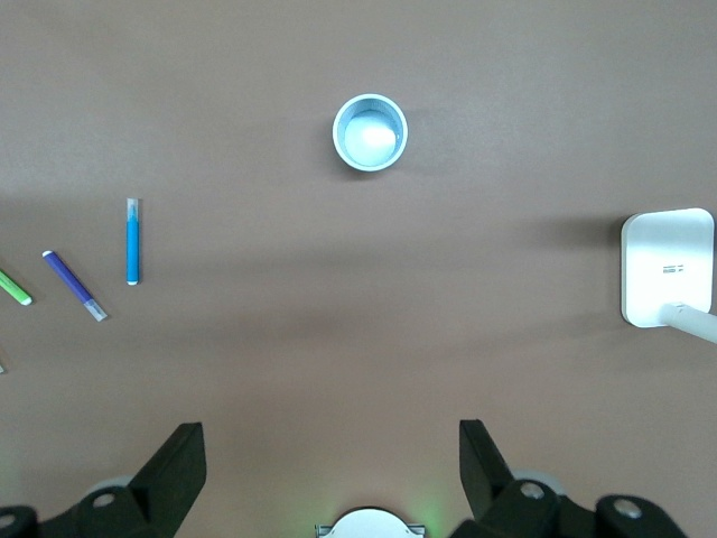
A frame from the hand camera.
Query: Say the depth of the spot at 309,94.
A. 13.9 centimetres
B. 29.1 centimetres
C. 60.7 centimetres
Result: C
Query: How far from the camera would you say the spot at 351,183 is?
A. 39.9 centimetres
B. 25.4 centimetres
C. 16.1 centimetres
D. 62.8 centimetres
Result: D
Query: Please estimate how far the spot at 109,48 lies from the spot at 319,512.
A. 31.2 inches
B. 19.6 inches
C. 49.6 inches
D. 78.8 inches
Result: A
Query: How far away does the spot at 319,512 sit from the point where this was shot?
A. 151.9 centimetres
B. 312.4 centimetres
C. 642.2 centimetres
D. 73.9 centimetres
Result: D
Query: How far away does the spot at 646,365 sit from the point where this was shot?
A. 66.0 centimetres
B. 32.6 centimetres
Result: A
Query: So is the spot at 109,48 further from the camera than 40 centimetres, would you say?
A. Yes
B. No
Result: A
